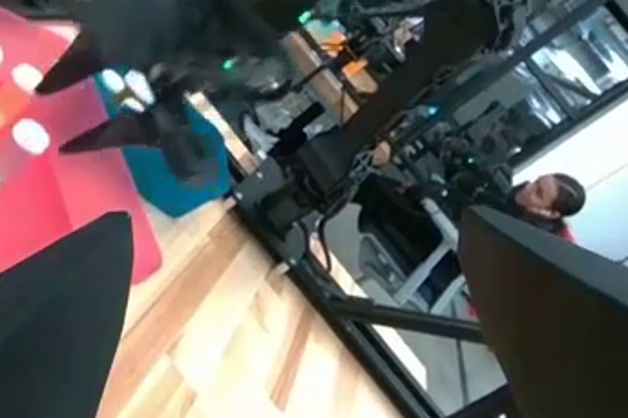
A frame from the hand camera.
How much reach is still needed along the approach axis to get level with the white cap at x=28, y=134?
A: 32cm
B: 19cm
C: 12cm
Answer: A: 32cm
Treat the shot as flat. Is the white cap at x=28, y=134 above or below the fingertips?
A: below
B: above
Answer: B: above
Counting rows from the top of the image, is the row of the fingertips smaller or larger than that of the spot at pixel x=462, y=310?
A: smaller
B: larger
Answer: A: smaller
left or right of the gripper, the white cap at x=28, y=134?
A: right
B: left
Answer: B: left
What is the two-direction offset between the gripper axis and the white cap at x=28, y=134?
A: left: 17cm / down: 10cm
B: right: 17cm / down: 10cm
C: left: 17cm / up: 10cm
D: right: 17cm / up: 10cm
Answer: A: left: 17cm / down: 10cm
